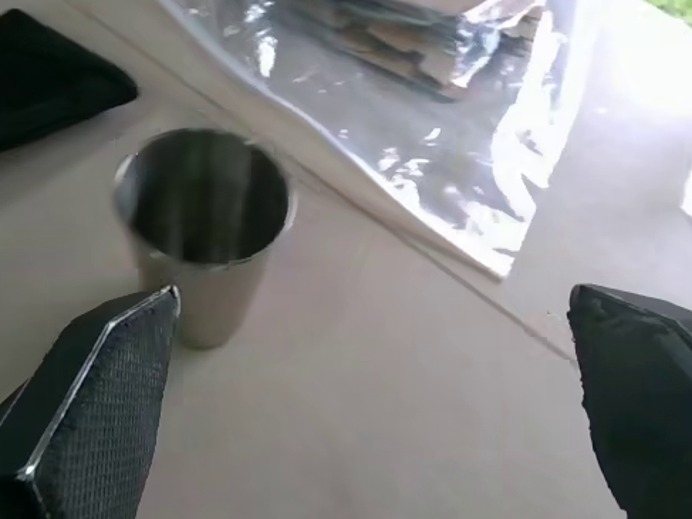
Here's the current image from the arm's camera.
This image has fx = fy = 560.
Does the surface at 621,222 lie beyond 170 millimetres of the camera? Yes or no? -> yes
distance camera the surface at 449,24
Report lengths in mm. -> 377 millimetres
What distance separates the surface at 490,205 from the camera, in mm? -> 330 millimetres
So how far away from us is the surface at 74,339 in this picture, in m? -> 0.072 metres
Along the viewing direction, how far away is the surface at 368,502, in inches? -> 9.0 inches
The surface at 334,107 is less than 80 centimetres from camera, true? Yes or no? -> yes
